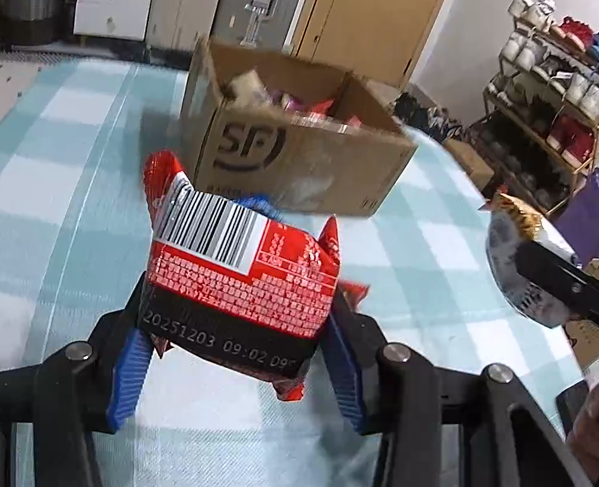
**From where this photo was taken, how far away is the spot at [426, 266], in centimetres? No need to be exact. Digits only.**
44

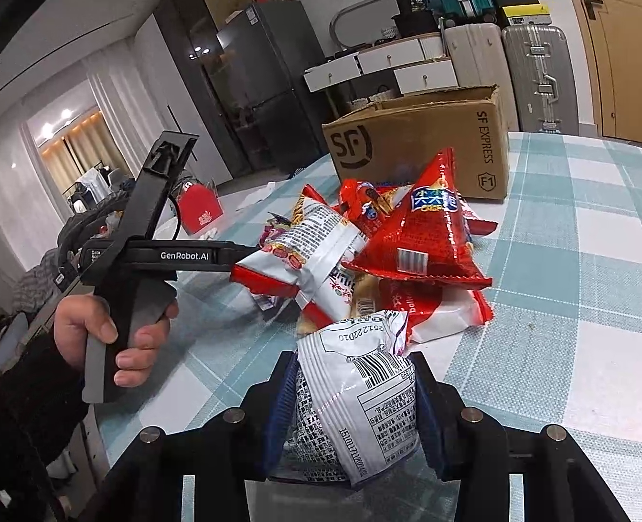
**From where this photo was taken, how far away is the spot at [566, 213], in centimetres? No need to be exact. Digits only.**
23

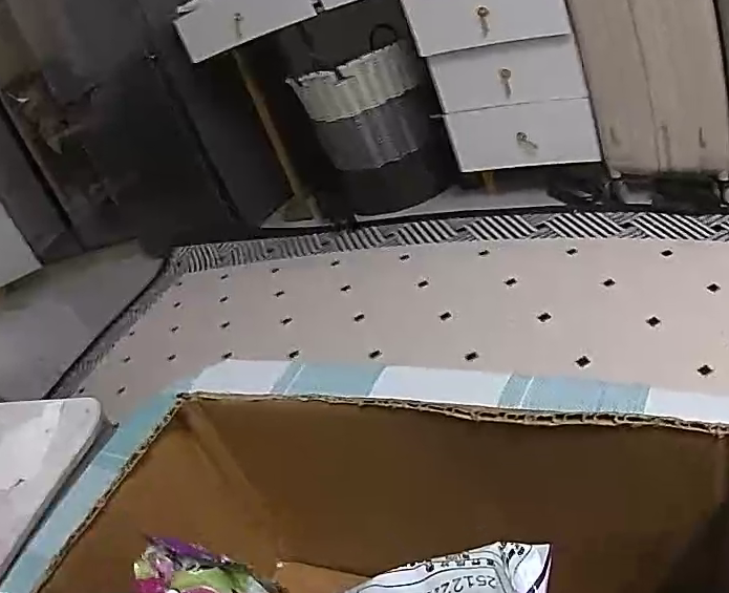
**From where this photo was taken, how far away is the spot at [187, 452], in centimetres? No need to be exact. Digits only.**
24

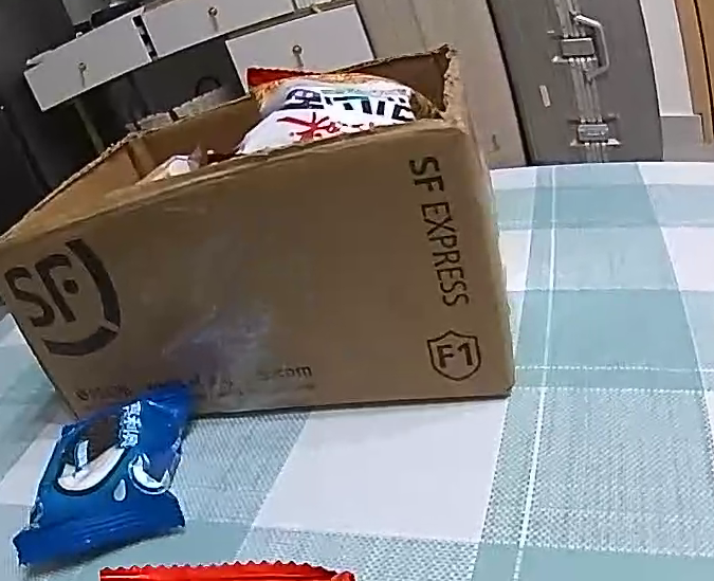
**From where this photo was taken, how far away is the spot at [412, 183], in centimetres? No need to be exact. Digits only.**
22

